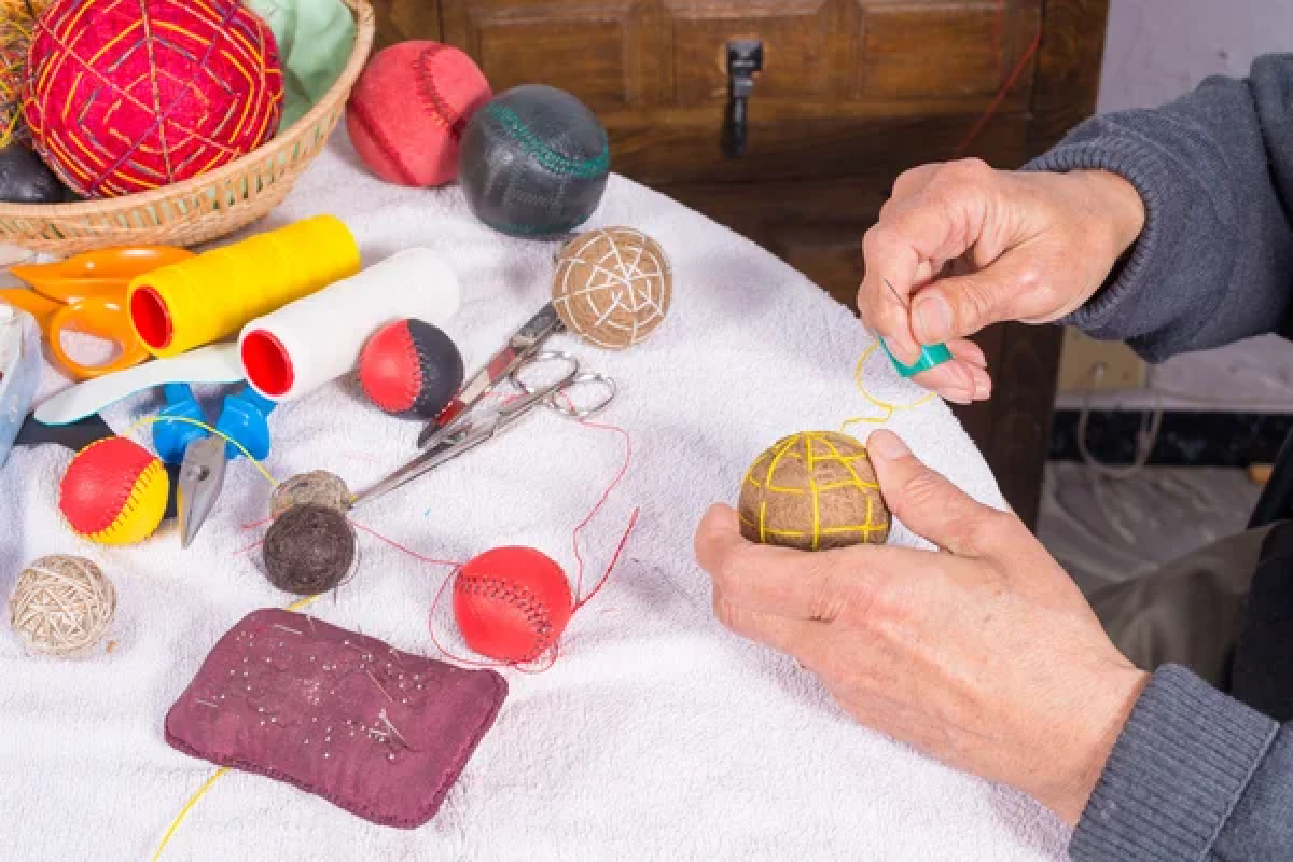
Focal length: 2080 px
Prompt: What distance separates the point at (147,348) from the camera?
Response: Around 36.5 in.

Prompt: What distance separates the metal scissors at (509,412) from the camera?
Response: Around 36.0 in.

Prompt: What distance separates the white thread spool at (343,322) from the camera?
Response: Around 35.9 in.

